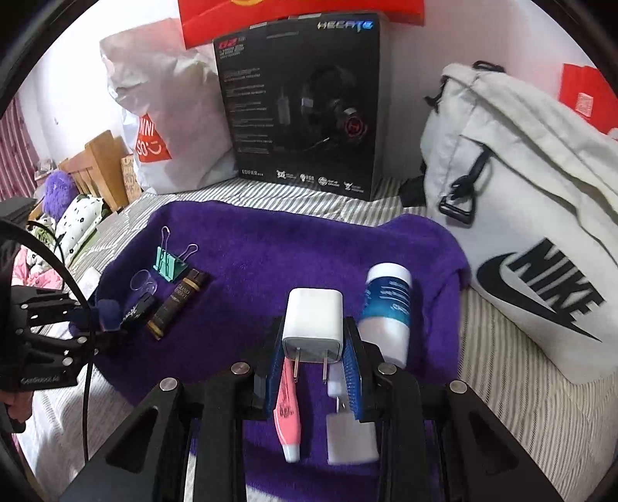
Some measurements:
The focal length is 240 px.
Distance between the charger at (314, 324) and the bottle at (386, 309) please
6.5 cm

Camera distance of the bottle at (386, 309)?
14.8 cm

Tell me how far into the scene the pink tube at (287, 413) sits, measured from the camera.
12.6 cm

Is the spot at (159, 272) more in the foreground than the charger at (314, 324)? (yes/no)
No

